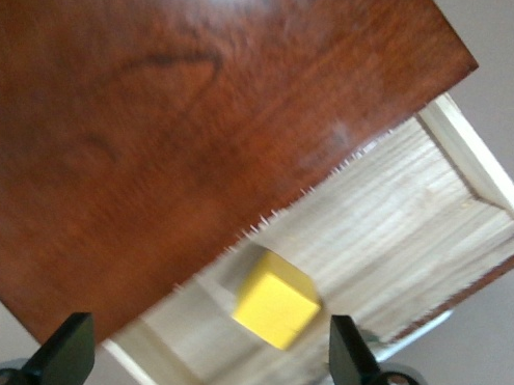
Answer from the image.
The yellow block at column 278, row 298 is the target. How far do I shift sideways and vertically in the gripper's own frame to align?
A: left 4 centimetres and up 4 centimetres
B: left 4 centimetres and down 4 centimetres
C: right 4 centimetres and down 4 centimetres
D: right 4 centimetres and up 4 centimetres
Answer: C: right 4 centimetres and down 4 centimetres
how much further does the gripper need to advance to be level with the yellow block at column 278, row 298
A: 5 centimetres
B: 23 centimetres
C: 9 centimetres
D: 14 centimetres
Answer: D: 14 centimetres
